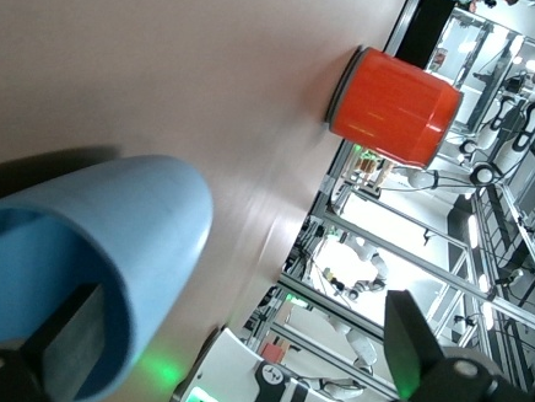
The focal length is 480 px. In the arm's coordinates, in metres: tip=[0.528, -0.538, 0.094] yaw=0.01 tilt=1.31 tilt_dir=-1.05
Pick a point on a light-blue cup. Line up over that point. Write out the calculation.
Light-blue cup: at (119, 224)
Spot straight below the gripper: (148, 259)
Gap right in the image: about 0.004 m
Gap up in the image: about 0.012 m
Image right, in the arm's axes = (cos(yaw), sin(yaw)) = (cos(0.01), sin(0.01)) = (1.000, 0.010)
Image up, in the arm's axes = (-sin(yaw), cos(yaw)) = (-0.010, 1.000)
Move = gap right * image right + gap up * image up = 0.004 * (1.000, 0.010) + 0.012 * (-0.010, 1.000) = (0.004, 0.012) m
New position = tip + move = (0.528, -0.538) + (0.004, 0.012) = (0.532, -0.526) m
Distance to move = sqrt(0.004^2 + 0.012^2) = 0.013 m
Lined up to begin with (within 0.02 m)? 0.013 < 0.02, so yes
